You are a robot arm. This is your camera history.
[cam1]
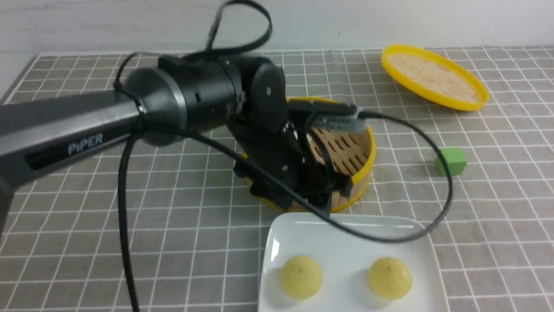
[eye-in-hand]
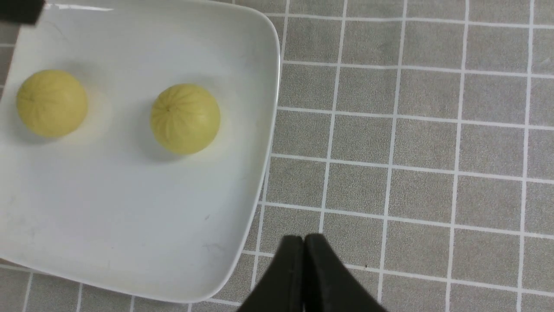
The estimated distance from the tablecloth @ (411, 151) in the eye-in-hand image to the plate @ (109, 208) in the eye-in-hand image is 25.3 cm.
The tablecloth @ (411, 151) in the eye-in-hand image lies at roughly 30.9 cm from the camera.
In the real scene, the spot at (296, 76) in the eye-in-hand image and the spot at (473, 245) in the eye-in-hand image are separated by 19.0 cm, point to point.
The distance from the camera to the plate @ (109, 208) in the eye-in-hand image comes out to 33.1 cm.
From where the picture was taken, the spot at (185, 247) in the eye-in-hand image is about 31.6 cm away.
